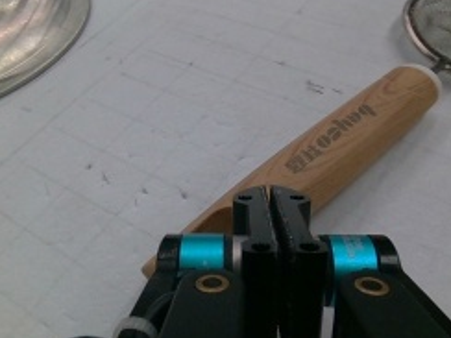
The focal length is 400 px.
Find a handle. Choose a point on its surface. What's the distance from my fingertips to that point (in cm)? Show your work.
Where the fingertips would meet: at (263, 227), depth ≈ 11.4 cm
Handle: at (328, 156), depth ≈ 12.4 cm
Ahead = object depth − fingertip depth = 12.4 − 11.4 = 1.0 cm
Right of the fingertips ≈ 2.1 cm
Down from the fingertips ≈ -2.1 cm
Distance = √(ahead² + right² + down²) = √(1.0² + 2.1² + (-2.1)²) = 3.1 cm
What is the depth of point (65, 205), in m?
0.14
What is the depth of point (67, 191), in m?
0.15
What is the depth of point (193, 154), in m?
0.15
